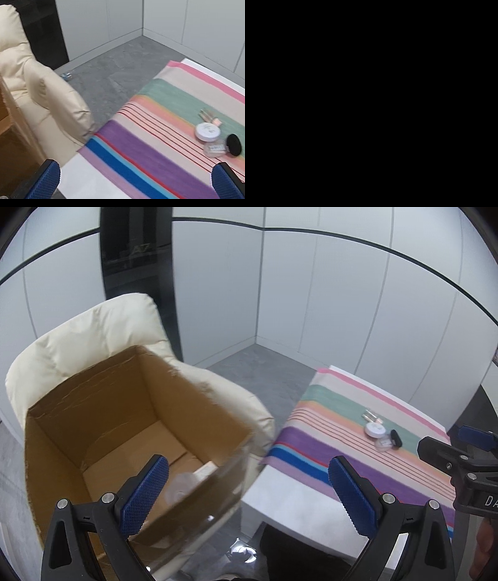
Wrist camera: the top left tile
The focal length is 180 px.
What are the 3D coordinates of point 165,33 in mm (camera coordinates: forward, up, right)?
(1418, 549, 354)

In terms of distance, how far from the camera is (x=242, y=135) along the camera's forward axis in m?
0.368

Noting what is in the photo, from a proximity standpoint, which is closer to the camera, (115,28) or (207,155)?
(207,155)

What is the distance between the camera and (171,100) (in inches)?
18.01

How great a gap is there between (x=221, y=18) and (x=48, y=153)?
1.178 m

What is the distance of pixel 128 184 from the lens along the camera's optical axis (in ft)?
1.047

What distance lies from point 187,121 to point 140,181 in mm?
182

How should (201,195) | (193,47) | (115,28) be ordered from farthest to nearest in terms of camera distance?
1. (115,28)
2. (193,47)
3. (201,195)

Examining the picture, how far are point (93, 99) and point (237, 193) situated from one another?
107.2cm

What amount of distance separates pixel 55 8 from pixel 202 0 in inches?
36.80

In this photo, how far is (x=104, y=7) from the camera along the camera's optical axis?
1.201 metres

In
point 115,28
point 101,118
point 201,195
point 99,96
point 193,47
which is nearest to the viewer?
point 201,195

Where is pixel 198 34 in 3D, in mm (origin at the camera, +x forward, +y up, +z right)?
(1169, 477, 539)

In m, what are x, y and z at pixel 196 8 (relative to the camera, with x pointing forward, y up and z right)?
(1.063, 0.632, 0.493)

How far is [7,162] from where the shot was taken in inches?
9.43

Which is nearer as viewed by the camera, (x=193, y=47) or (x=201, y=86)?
(x=201, y=86)

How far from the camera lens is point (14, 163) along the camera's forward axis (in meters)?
0.252

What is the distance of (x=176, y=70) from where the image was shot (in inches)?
21.24

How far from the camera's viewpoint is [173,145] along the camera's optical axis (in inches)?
14.59

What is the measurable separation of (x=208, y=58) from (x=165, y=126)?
103.8 centimetres

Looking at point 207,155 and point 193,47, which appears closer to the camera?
point 207,155

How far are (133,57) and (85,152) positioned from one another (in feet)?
3.674

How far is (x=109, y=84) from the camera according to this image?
1.190 meters
